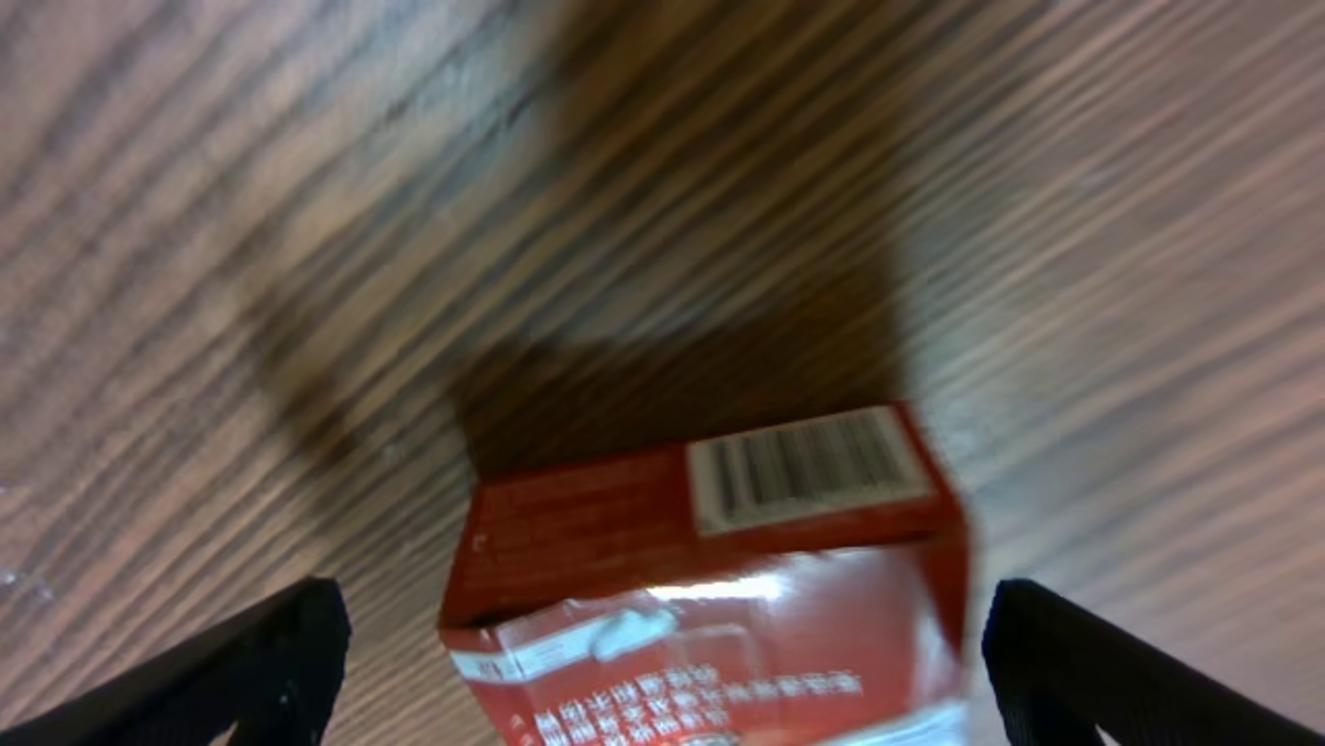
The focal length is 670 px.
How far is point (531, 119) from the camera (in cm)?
8.3
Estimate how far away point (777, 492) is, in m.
0.094
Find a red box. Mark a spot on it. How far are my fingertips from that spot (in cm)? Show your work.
Where the fingertips would meet: at (654, 617), depth ≈ 9.5 cm
Red box: at (707, 593), depth ≈ 8.6 cm
Ahead = object depth - fingertip depth = 8.6 - 9.5 = -0.9 cm
Right of the fingertips ≈ 0.7 cm
Down from the fingertips ≈ -0.6 cm
Straight-line distance = sqrt(ahead^2 + right^2 + down^2) = sqrt((-0.9)^2 + 0.7^2 + (-0.6)^2) = 1.3 cm
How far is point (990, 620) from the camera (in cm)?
9.3
